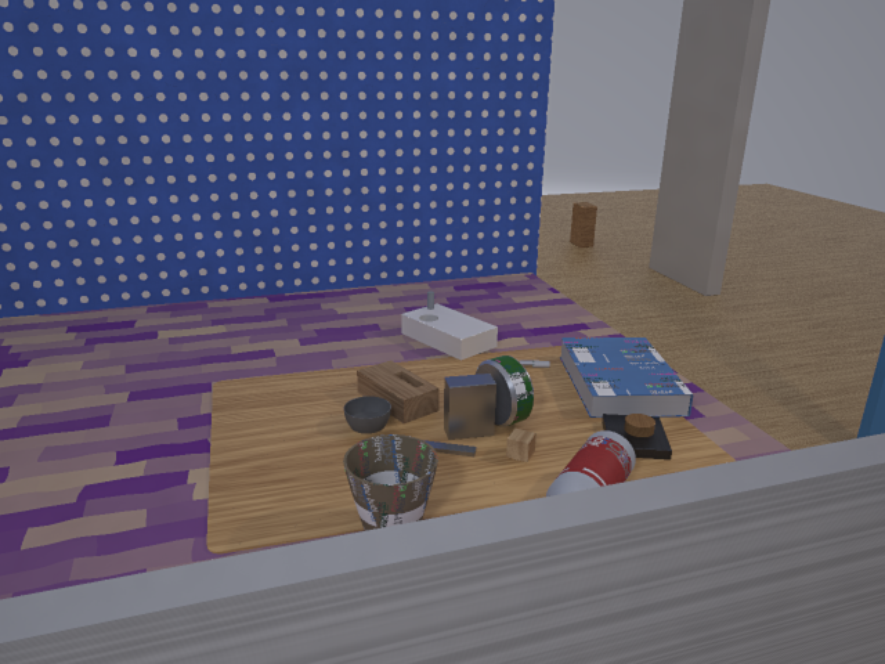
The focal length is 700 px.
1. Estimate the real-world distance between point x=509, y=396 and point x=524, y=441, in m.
0.06
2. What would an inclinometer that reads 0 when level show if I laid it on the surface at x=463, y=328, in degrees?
0
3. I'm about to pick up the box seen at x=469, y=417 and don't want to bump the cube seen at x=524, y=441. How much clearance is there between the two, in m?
0.03
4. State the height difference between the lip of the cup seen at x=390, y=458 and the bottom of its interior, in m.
0.07
